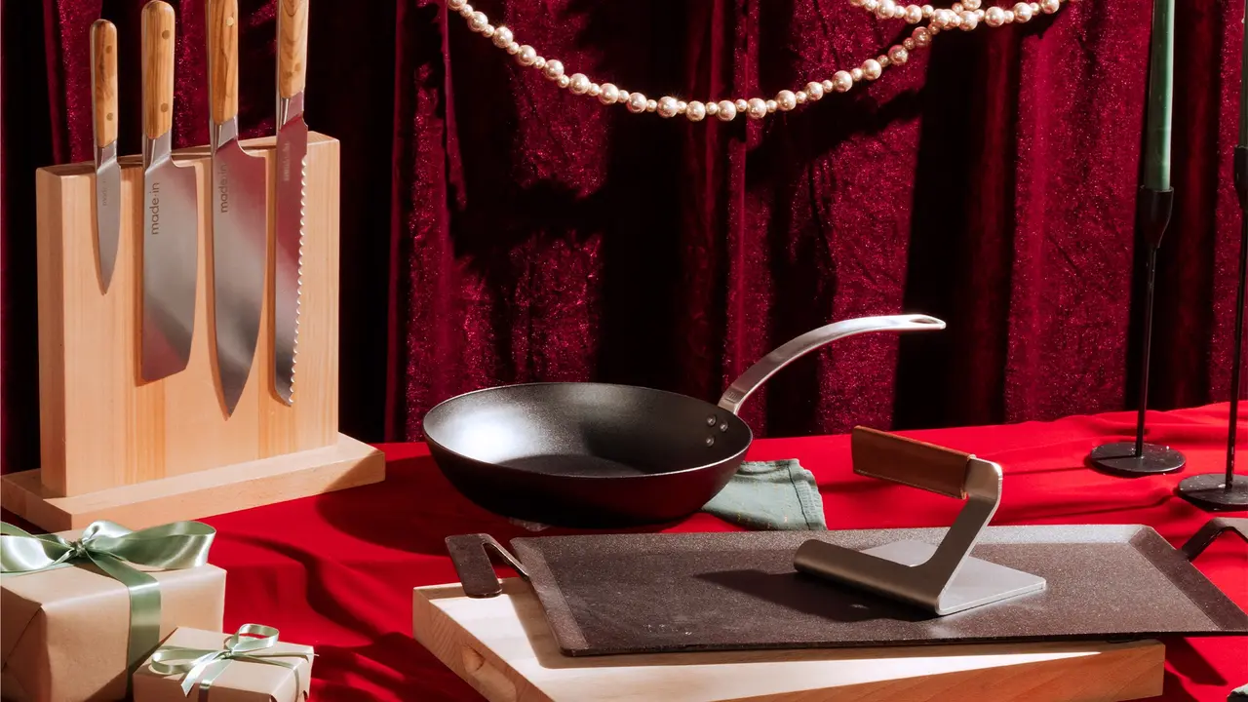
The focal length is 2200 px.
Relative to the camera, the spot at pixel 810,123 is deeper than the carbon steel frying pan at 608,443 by 0.4 meters.
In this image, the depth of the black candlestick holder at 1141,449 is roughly 2.0 meters.
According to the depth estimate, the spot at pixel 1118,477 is 2.0 meters from the camera.
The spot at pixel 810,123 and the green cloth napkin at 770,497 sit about 0.6 meters from each other.
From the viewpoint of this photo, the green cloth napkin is 1.9 meters away.
